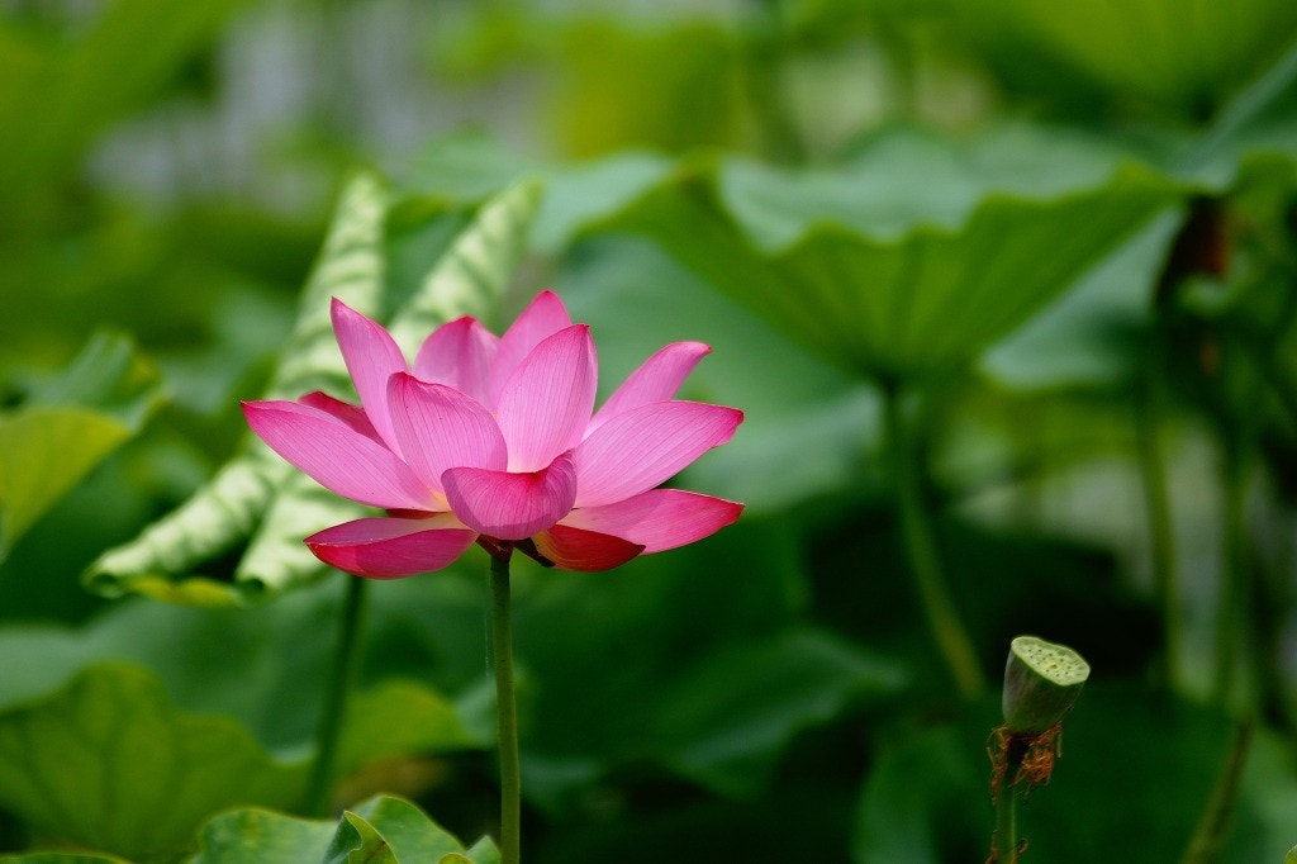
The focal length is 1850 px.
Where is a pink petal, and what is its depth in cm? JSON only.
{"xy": [336, 455], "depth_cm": 74.8}
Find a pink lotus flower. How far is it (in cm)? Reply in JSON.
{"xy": [499, 446], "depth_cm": 75.5}
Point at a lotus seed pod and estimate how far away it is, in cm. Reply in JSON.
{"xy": [1040, 684], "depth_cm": 72.6}
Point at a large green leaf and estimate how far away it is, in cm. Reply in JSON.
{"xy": [896, 264], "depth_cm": 120.1}
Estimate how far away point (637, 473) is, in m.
0.763
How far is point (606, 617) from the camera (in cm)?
145.3
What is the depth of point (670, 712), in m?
1.392
